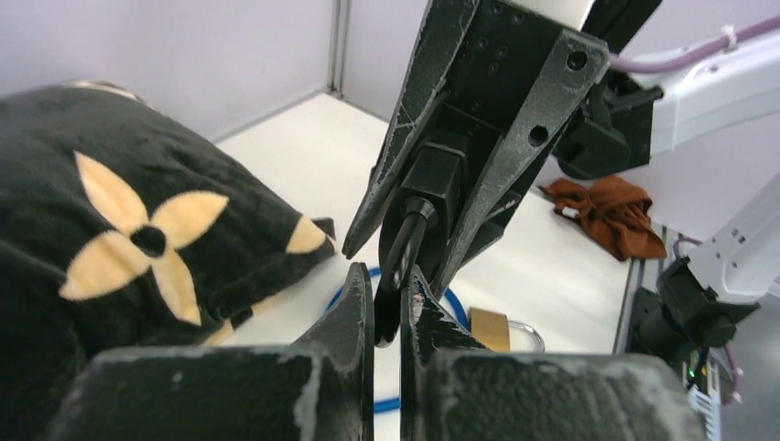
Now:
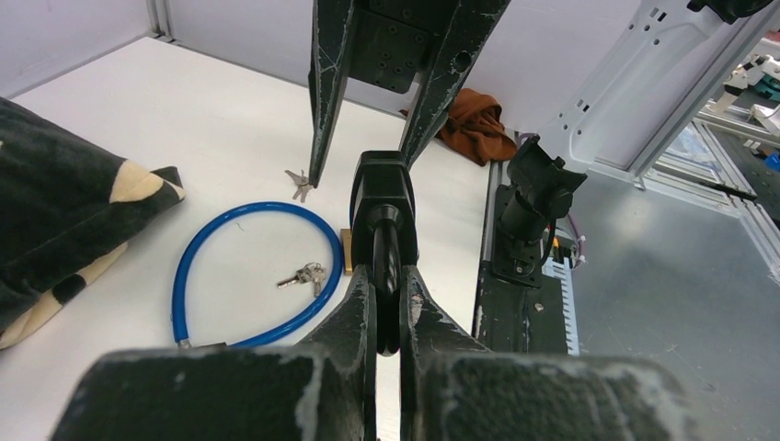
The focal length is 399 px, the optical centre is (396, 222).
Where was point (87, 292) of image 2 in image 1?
[252, 323]
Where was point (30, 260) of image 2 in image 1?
[225, 293]
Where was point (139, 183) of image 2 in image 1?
[308, 237]
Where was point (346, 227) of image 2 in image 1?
[475, 306]
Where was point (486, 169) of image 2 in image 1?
[625, 265]
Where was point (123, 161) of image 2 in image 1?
[300, 216]
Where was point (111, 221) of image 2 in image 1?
[284, 269]
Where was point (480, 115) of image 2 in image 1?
[627, 206]
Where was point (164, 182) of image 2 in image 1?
[325, 237]
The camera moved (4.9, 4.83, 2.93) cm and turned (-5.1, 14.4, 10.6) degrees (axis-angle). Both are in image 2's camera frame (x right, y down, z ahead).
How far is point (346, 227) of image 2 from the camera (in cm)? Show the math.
In image 1: (475, 306)
Lens distortion: small
With the camera's turn undone = (475, 306) rotated by (5.1, -14.4, -10.6) degrees = (384, 262)
Shift in x = 384 − 346 = 38 px
Pixels from centre = 384 − 396 = -12 px
Depth = (focal length × move right − pixels from centre × move ahead) ÷ shift = (399 × 4.9 − (-12) × 2.93) ÷ 38 = (1955.1 − (-35.16)) ÷ 38 = 1990.26 ÷ 38 = 52.4 cm
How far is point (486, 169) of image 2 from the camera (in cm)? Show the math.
In image 1: (625, 265)
Lens distortion: small
With the camera's turn undone = (625, 265) rotated by (5.1, -14.4, -10.6) degrees = (507, 197)
Shift in y = 197 − 169 = 28 px
Pixels from centre = 197 − 222 = -25 px
Depth = (focal length × move down − pixels from centre × move ahead) ÷ shift = (399 × 4.83 − (-25) × 2.93) ÷ 28 = (1927.17 − (-73.25)) ÷ 28 = 2000.42 ÷ 28 = 71.4 cm
